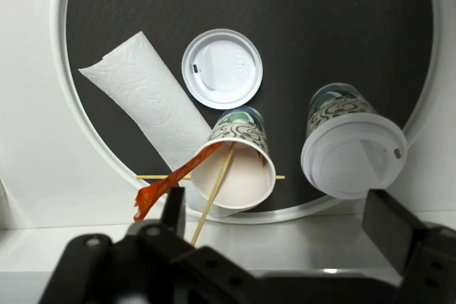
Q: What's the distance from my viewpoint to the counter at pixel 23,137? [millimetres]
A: It's 506 mm away.
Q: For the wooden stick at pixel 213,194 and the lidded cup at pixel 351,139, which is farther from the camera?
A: The wooden stick is farther.
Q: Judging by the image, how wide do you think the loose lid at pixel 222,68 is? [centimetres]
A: Something like 9.2 cm.
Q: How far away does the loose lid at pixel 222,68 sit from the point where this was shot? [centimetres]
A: Approximately 38.8 cm.
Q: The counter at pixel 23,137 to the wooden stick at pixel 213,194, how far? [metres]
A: I'd say 0.331 m.
